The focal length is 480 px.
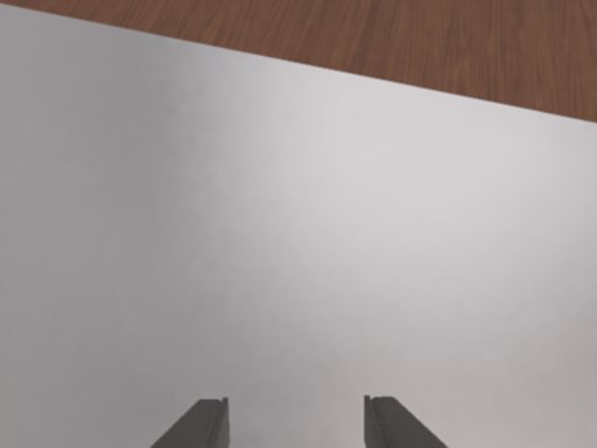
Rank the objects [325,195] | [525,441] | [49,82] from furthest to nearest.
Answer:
[49,82] → [325,195] → [525,441]

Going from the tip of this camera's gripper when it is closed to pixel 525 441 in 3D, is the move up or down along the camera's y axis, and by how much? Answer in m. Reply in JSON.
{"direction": "down", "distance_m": 0.031}

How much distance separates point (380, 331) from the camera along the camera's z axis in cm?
19.4

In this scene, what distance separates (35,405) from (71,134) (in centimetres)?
12.6

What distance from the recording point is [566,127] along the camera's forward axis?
0.255 m

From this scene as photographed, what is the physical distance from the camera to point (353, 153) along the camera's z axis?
23.9 cm

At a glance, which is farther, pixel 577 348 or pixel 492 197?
pixel 492 197

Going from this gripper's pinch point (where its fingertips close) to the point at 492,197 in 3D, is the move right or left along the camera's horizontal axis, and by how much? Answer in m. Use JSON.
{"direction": "right", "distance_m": 0.093}

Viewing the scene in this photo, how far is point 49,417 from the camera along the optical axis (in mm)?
172

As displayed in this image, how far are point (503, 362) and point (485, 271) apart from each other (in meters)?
0.039

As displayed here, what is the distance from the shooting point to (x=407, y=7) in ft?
4.956

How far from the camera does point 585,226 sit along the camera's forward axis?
0.224 metres

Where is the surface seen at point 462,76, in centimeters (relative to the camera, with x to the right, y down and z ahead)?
(46.8, -42.1, 137.0)

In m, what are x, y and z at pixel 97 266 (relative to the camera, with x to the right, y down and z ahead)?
(-0.084, 0.018, 0.201)

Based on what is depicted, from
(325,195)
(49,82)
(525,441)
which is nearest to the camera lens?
(525,441)

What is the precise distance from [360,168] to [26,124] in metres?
0.166

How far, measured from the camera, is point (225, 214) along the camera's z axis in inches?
8.56

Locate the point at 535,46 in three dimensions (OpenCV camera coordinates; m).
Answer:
(0.718, -0.538, 1.452)

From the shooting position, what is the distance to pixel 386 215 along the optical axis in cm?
22.2

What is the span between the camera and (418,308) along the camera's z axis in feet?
0.656

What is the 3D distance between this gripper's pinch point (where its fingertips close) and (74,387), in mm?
100

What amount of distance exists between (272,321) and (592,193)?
0.554 ft

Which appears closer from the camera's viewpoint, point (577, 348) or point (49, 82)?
point (577, 348)

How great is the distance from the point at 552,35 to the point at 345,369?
163.3 cm

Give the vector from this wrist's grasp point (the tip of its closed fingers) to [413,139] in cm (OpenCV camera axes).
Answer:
(5.9, -9.2, 12.4)

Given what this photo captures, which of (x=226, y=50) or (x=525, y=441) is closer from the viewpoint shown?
(x=525, y=441)
